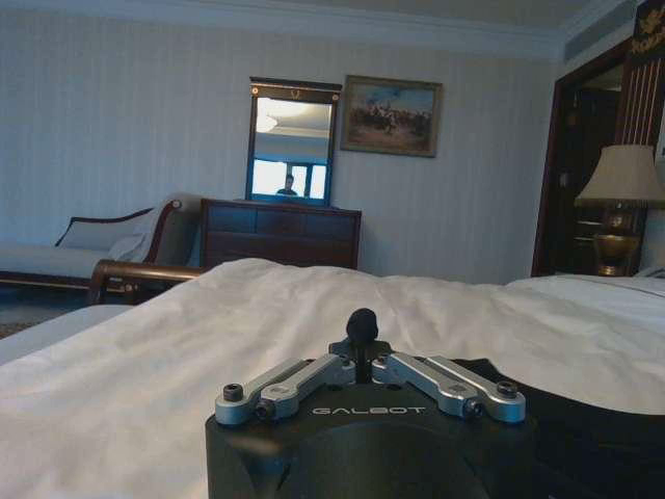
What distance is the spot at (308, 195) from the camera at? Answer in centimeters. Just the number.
344.8
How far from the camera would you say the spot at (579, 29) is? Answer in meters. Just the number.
3.111
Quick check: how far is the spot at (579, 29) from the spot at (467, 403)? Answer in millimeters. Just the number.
3921
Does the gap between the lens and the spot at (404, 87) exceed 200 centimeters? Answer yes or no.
yes
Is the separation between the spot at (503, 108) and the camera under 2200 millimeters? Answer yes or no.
no
